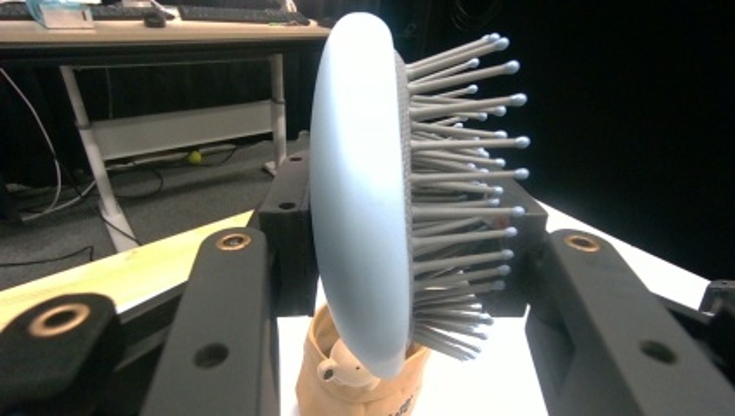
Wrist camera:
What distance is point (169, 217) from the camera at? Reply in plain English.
Along the camera's viewing axis, point (169, 217) is 154.5 cm out.
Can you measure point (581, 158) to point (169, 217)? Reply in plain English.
The 3D distance between point (581, 158) and point (169, 217) comes to 150.7 cm.
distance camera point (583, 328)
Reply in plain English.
Point (583, 328) appears at a camera distance of 6.1 cm.
